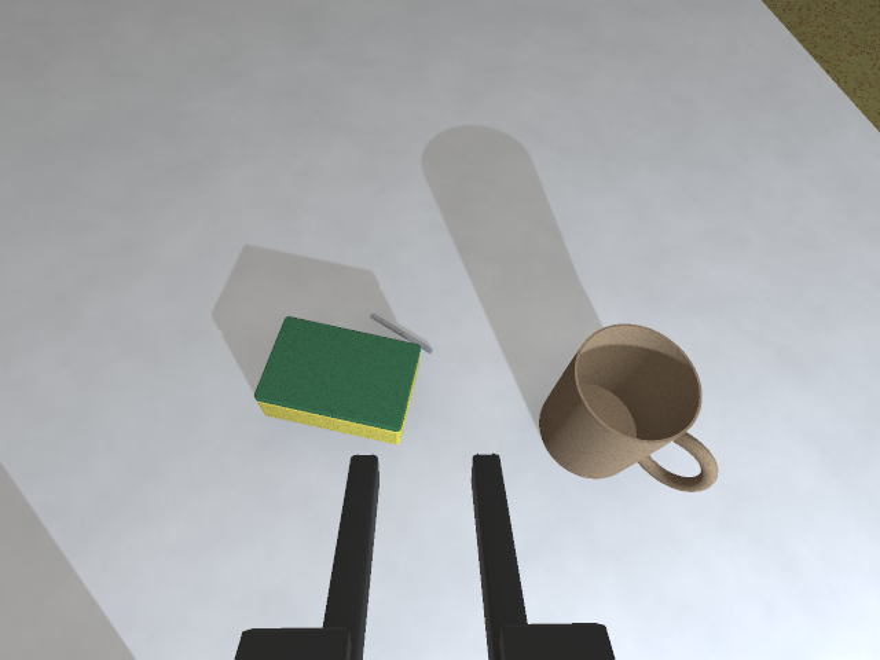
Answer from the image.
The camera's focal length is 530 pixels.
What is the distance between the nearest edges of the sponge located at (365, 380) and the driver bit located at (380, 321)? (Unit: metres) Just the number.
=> 0.014
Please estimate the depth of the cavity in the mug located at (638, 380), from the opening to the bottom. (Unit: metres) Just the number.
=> 0.095
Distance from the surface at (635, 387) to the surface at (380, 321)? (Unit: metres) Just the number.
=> 0.211
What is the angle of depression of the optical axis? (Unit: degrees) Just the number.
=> 61
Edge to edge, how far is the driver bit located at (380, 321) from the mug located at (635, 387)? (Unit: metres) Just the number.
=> 0.100
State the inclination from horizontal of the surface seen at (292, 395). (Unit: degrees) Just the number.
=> 0
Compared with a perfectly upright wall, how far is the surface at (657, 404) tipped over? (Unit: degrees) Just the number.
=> 1
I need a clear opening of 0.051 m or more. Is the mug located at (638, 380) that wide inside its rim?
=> yes
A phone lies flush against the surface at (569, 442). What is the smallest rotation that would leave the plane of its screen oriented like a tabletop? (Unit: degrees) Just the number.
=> 89
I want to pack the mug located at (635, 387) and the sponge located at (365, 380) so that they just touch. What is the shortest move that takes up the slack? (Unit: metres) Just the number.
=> 0.102
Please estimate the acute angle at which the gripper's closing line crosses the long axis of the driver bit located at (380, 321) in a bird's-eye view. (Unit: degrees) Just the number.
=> 33
